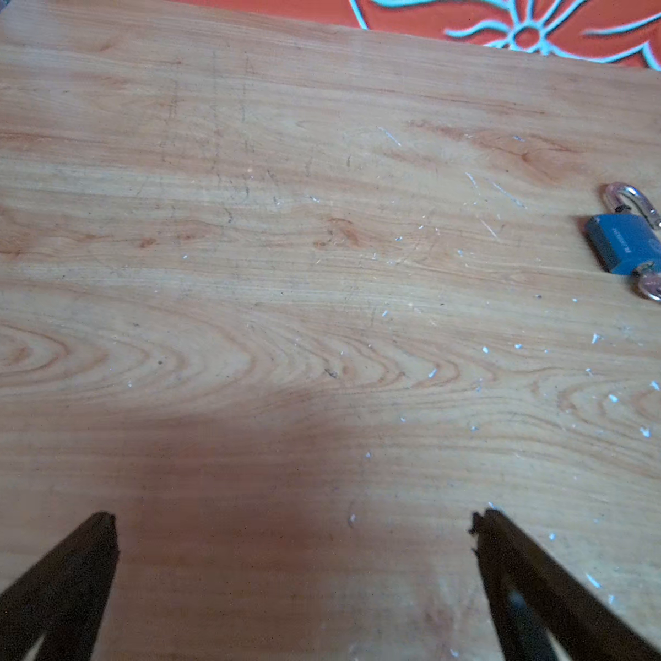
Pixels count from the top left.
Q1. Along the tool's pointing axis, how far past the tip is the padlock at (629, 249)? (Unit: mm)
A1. 147

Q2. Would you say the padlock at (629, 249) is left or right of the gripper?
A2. right

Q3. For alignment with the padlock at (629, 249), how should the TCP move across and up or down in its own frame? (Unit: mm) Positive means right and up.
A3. [199, 24]

